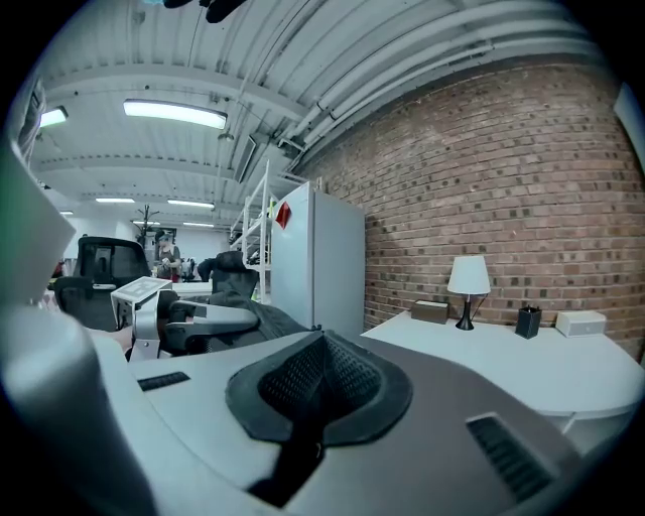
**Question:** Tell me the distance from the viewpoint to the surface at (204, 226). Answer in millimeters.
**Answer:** 4036 millimeters

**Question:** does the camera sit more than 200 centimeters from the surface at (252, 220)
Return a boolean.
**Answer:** false

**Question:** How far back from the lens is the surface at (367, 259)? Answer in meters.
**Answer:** 1.227 meters

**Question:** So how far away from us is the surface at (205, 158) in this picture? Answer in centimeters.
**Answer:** 221.6 centimeters

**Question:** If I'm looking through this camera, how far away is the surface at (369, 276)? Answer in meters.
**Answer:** 1.201 meters

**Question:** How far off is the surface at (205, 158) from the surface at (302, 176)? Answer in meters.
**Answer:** 2.098 meters

